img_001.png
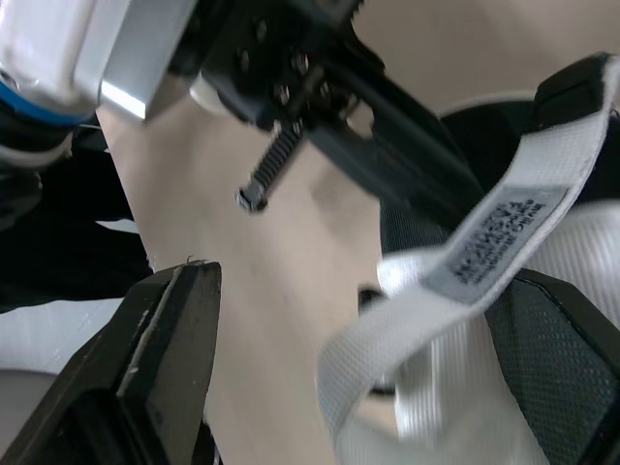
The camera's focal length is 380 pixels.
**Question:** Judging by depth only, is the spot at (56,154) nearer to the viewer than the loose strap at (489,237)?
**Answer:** no

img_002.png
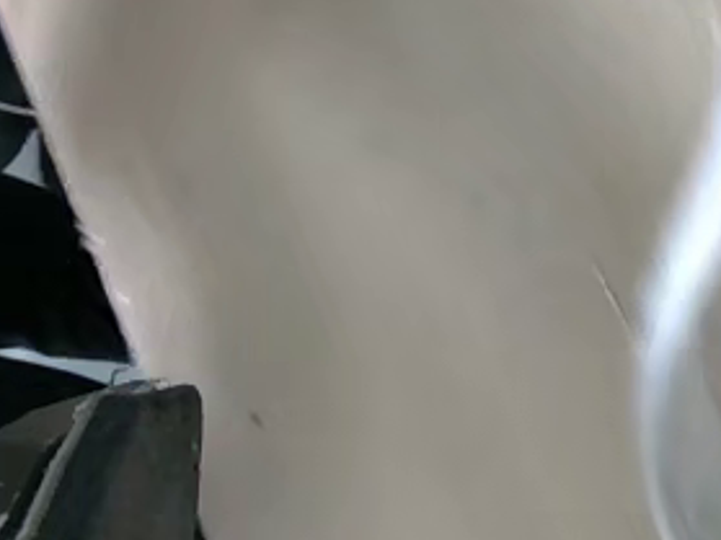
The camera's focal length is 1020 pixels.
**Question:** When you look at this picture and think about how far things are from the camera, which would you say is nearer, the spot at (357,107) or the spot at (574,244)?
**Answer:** the spot at (574,244)

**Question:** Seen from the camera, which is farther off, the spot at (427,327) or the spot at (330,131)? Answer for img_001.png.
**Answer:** the spot at (330,131)

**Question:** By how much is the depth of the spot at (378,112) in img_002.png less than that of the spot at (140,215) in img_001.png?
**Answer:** 77 millimetres

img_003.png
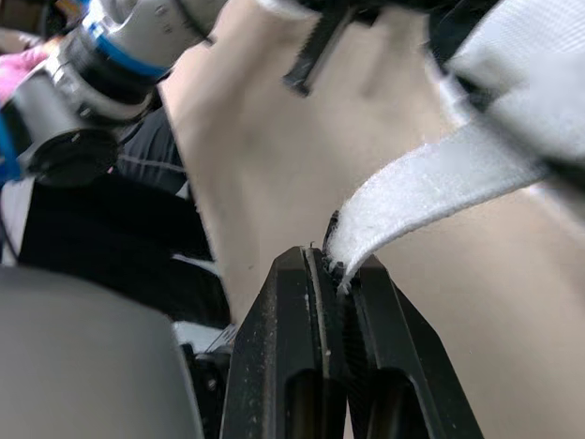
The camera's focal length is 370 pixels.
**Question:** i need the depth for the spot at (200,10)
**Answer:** 204 millimetres

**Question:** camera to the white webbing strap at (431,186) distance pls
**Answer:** 66 millimetres

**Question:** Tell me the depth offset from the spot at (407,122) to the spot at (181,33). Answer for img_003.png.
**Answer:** 54 millimetres

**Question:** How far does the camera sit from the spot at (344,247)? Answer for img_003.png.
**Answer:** 75 millimetres

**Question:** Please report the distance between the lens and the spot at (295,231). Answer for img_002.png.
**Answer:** 201 millimetres

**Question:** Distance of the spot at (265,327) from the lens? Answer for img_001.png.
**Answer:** 197 millimetres

